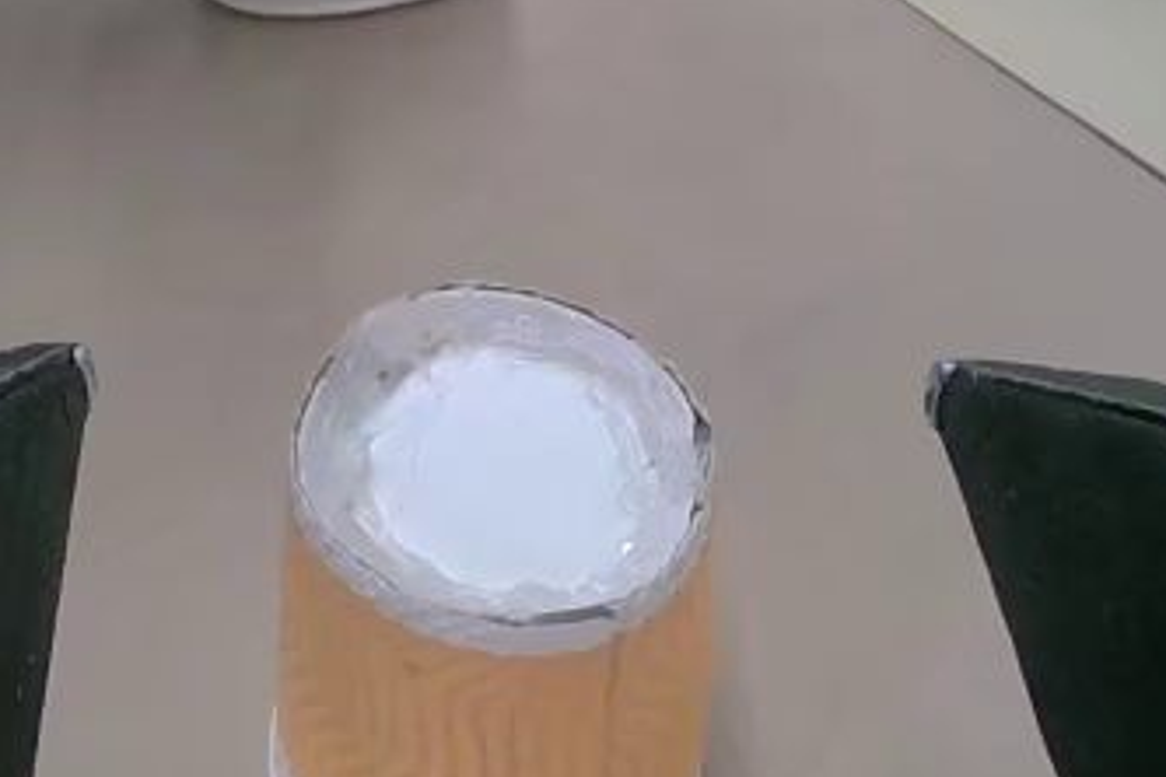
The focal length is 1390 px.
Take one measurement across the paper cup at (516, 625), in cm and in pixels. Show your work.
True size ~ 5.9 cm
Endpoints: (286, 611), (713, 637)
Apparent size = sqrt((713 - 286)**2 + (637 - 611)**2) = 428 px
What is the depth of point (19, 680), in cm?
8.2
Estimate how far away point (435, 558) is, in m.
0.169
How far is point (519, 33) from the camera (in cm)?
37.7
